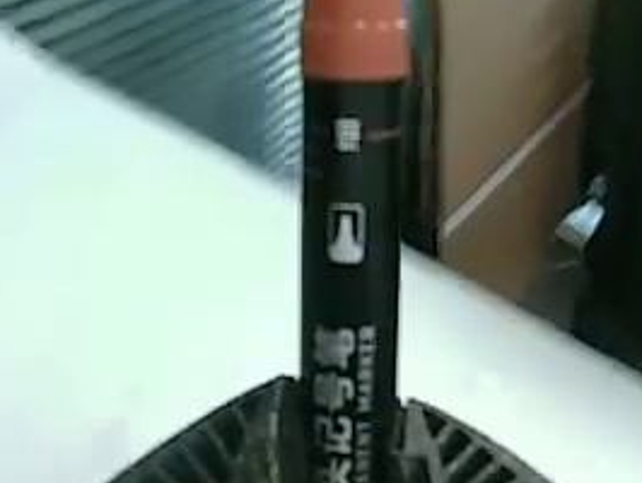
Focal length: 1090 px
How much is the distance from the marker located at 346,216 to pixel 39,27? roughly 86.8 cm
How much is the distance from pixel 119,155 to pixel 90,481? roughly 23.9 cm
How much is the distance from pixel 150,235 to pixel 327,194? roughly 50.9 cm
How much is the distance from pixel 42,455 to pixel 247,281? roughly 14.9 cm
